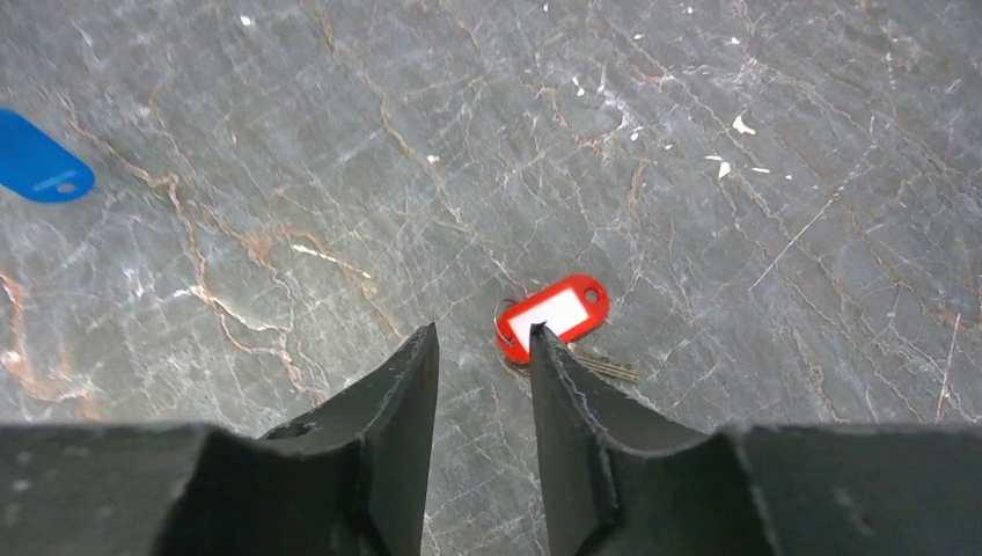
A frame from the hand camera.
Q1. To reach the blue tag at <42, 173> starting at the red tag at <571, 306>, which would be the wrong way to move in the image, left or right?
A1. Right

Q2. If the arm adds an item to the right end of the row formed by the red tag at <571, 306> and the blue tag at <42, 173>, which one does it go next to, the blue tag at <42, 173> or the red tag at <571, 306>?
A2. The red tag

